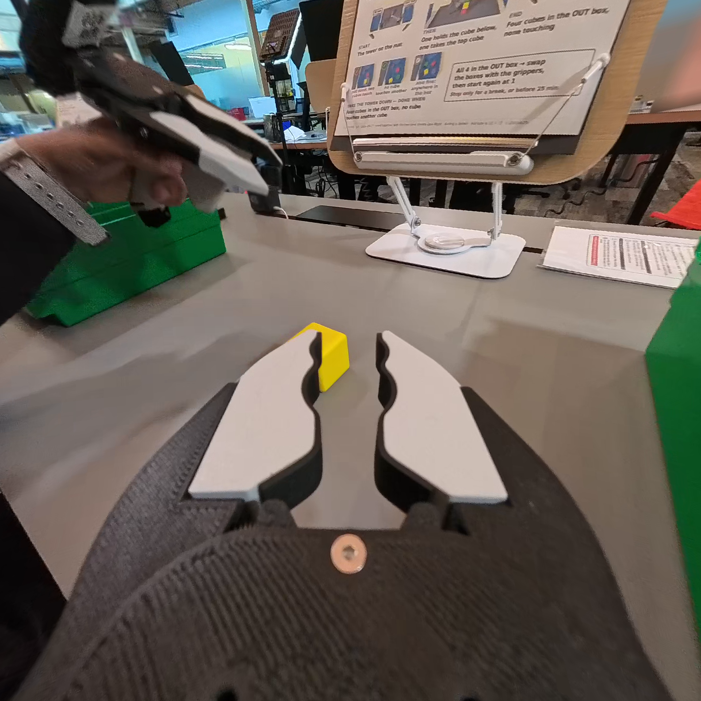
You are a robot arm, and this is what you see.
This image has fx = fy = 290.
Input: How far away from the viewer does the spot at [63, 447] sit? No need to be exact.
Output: 0.24 m
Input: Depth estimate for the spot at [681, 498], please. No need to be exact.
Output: 0.17 m
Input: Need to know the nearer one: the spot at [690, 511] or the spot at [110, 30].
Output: the spot at [690, 511]
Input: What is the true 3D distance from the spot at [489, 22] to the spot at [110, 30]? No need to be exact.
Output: 7.85 m
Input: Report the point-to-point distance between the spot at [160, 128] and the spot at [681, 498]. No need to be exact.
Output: 0.42 m
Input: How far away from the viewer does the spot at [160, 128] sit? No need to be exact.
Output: 0.22 m
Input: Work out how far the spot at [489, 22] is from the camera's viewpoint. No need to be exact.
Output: 0.29 m
